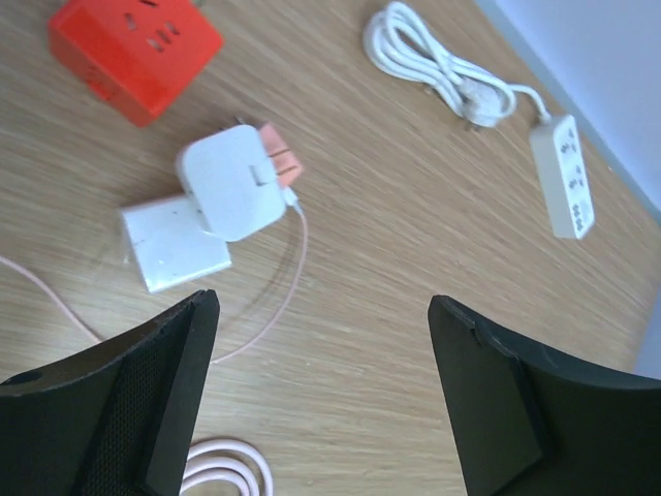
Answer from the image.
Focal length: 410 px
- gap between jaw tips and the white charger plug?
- 5.1 inches
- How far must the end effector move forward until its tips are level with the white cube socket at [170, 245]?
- 3.2 inches
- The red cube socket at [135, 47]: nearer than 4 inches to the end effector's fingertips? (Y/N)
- N
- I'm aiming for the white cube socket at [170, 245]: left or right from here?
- left
